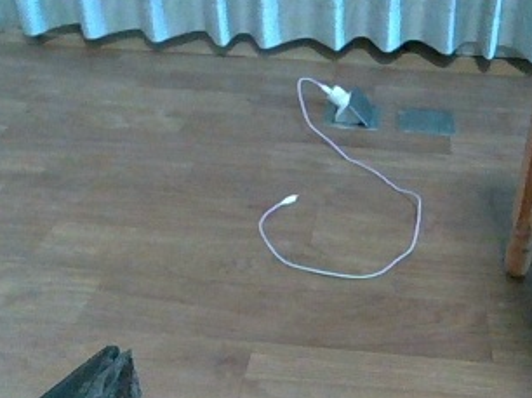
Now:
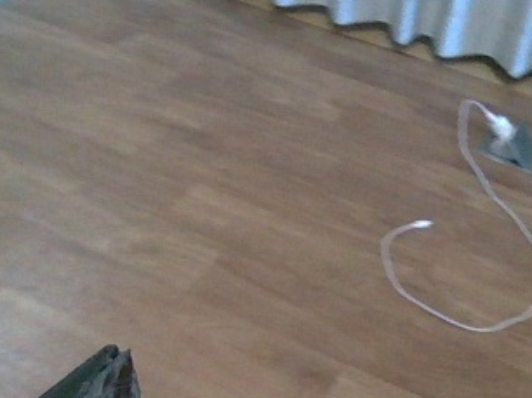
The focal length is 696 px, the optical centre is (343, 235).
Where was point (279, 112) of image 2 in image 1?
[120, 136]
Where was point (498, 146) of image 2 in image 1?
[341, 115]
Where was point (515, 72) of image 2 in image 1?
[337, 46]
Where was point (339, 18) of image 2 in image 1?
[155, 36]
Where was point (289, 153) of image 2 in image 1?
[142, 171]
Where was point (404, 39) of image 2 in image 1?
[224, 41]
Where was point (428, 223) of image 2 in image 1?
[295, 197]
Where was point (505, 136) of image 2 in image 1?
[344, 103]
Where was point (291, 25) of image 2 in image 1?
[108, 54]
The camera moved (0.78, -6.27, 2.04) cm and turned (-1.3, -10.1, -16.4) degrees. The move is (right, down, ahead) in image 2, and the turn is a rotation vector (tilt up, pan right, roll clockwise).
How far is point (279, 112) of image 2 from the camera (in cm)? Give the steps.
Same point in image 1: (120, 136)
Lens distortion: small
Without the rotation = (120, 136) rotated by (1.3, 10.1, 16.4) degrees = (285, 84)
Parallax in y = 84 - 112 = -28 px
Pixels from centre = 84 - 235 = -151 px
Depth = (focal length · move down - pixels from centre · move ahead) / parallax = (696 · (-6.27) - (-151) · 2.04) / (-28) = (-4363.92 - (-308.04)) / (-28) = -4055.88 / (-28) = 144.9 cm
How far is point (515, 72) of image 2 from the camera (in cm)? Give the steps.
Same point in image 1: (337, 46)
Lens distortion: small
Without the rotation = (337, 46) rotated by (1.3, 10.1, 16.4) degrees = (517, 49)
Parallax in y = 49 - 72 = -23 px
Pixels from centre = 49 - 235 = -186 px
Depth = (focal length · move down - pixels from centre · move ahead) / parallax = (696 · (-6.27) - (-186) · 2.04) / (-23) = (-4363.92 - (-379.44)) / (-23) = -3984.48 / (-23) = 173.2 cm
